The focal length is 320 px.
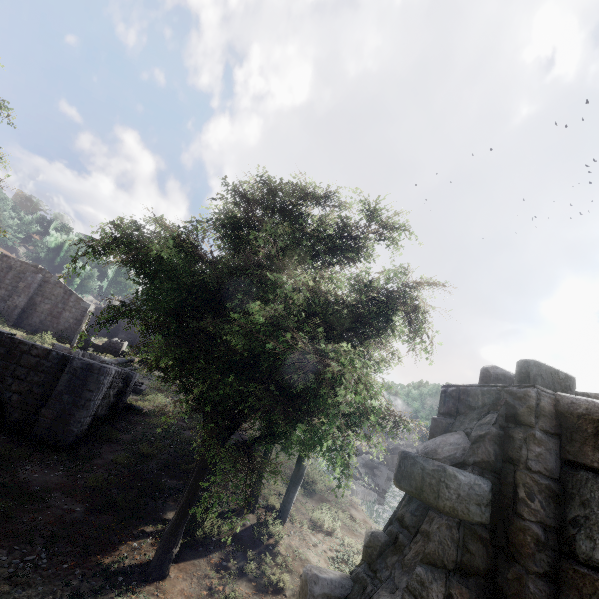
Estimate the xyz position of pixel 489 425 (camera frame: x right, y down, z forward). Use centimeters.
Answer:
(182, 121, 304)

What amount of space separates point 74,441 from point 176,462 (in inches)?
155

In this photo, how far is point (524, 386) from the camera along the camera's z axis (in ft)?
9.88

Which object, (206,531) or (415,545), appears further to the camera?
(206,531)

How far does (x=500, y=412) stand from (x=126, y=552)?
926 centimetres

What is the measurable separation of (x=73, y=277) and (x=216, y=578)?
62741 mm

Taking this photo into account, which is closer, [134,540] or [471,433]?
[471,433]

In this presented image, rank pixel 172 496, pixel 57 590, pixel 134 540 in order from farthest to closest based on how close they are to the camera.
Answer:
pixel 172 496 > pixel 134 540 > pixel 57 590

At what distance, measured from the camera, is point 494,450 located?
9.68ft

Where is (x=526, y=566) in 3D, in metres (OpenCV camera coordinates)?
(1.77, 2.08, 2.46)

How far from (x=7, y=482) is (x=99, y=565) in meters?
3.94

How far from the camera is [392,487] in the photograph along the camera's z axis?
44.7 meters

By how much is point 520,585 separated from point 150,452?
1317 centimetres

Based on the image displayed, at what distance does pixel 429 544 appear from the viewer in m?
2.57

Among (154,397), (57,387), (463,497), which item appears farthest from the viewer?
(154,397)

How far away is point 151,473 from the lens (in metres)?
11.4

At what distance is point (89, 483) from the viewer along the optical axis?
31.4ft

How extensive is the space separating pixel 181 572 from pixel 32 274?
33095 mm

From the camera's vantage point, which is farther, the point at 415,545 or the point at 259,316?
the point at 259,316

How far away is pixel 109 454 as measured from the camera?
39.5ft

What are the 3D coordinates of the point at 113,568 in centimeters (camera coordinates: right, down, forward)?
(-424, 613, 713)

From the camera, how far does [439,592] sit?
2493 mm

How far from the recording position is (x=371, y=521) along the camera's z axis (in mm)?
14301
